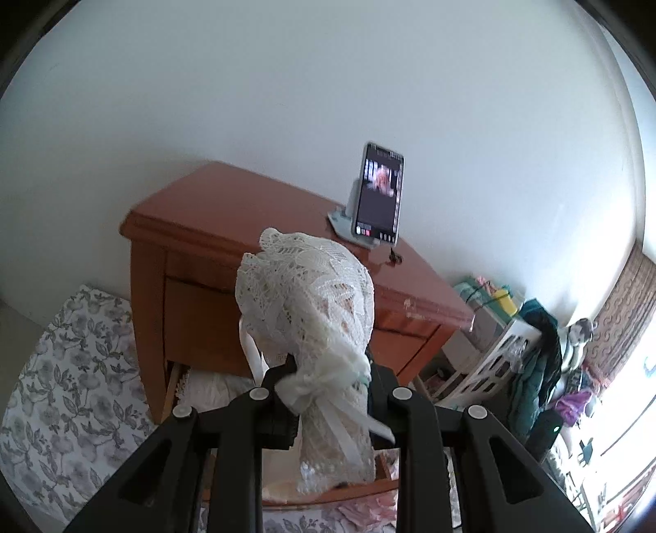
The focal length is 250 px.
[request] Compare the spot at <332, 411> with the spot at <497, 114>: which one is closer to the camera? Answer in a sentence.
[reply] It's the spot at <332, 411>.
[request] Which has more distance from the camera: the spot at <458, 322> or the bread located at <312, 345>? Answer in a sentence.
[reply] The camera can't see the bread from here.
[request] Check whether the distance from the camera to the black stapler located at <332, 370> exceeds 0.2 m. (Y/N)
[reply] I can't answer that: there isn't a black stapler in the photo.
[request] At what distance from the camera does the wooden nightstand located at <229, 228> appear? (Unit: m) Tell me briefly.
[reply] Close to 0.238 m.
